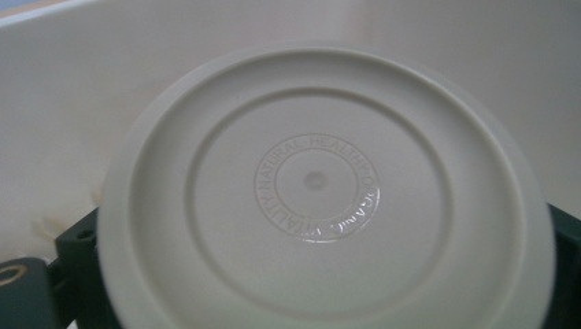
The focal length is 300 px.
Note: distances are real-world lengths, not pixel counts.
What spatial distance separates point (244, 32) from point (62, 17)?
6.2 cm

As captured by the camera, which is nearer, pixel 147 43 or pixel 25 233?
pixel 147 43

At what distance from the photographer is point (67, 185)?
0.123 meters

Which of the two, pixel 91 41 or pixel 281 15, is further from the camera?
pixel 281 15

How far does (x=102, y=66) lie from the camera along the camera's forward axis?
10.2 centimetres

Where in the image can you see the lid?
(322, 199)

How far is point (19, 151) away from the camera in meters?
0.105

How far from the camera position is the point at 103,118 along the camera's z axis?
114 mm

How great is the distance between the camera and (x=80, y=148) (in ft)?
0.380

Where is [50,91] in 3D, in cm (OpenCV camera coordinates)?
(-8.0, -2.5, 9.8)

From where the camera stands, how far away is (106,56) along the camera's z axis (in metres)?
0.101

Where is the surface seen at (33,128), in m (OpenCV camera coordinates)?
(-0.089, -0.013, 0.102)

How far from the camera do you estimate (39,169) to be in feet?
0.368

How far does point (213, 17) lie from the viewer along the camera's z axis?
11.2 centimetres

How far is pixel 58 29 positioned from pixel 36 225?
0.086 meters

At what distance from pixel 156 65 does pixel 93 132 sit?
0.118 feet

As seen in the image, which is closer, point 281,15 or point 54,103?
point 54,103

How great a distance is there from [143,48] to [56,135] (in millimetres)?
45
